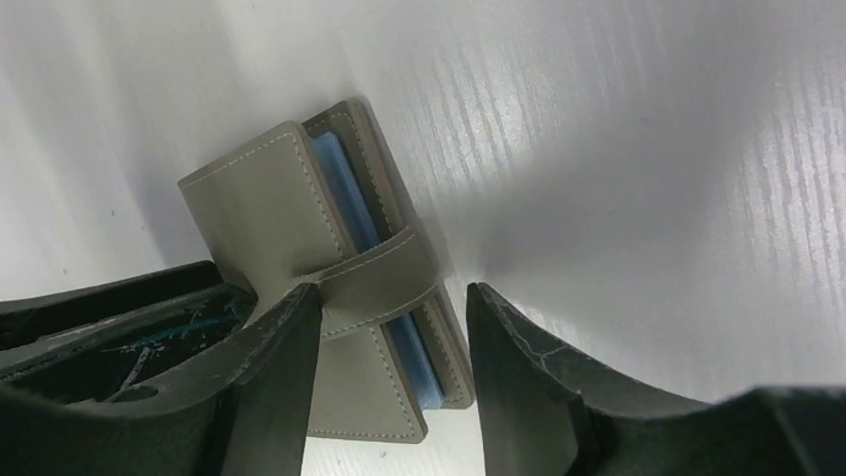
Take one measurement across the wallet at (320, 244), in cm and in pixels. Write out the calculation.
True size ≈ 10.5 cm
Edges: (266, 133), (416, 442)
Size in the image = √((416 − 266)² + (442 − 133)²) = 343 px
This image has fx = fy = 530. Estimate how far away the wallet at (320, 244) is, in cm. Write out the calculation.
Distance from the camera = focal length × true size ÷ size in the image = 530 × 10.5 ÷ 343 = 16.2 cm
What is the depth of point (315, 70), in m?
0.164
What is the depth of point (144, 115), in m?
0.212
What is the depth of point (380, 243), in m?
0.162
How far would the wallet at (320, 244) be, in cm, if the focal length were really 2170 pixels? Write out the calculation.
Distance from the camera = focal length × true size ÷ size in the image = 2170 × 10.5 ÷ 343 = 66.4 cm
